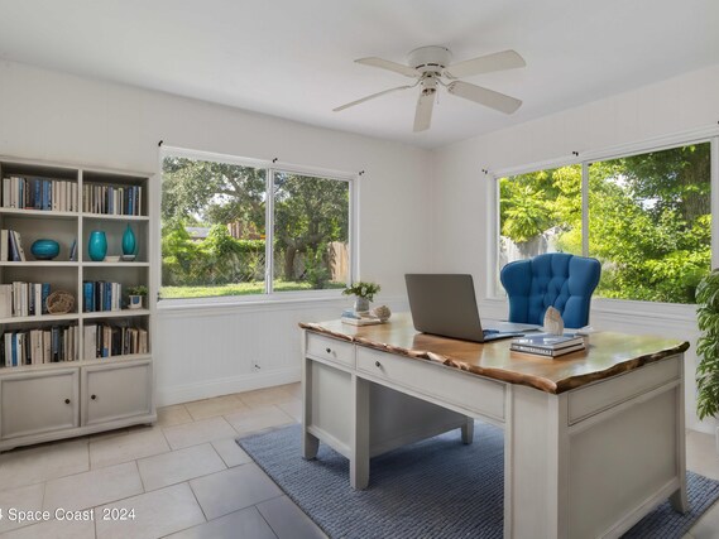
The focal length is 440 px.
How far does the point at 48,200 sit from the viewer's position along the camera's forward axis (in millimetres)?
2827

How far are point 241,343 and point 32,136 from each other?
7.08 ft

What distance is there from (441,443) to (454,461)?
253mm

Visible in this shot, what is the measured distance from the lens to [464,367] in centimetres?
154

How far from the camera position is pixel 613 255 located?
11.6ft

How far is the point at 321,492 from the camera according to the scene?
2.17 metres

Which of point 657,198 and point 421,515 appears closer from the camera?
point 421,515

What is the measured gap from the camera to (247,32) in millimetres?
2507

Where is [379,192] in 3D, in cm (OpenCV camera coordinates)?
(22, -84, 476)

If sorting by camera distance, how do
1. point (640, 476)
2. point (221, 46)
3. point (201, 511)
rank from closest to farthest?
point (640, 476)
point (201, 511)
point (221, 46)

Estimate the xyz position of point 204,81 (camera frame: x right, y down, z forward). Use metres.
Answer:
(-1.13, -1.37, 3.19)

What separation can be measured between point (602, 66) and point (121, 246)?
140 inches

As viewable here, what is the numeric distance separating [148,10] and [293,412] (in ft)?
9.04

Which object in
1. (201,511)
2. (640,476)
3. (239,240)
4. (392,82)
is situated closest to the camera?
(640,476)

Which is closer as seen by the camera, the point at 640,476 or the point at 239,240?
the point at 640,476

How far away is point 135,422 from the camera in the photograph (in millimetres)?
3005

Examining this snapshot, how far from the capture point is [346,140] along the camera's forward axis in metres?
4.49

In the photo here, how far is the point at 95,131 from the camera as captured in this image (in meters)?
3.21

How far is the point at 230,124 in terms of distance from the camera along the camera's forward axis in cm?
379

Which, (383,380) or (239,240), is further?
(239,240)

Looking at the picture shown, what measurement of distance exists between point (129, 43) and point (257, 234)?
1.80 metres

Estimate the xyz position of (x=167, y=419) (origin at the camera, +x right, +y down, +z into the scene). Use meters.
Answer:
(-1.41, 1.11, 3.23)

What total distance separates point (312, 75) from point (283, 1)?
2.78 feet
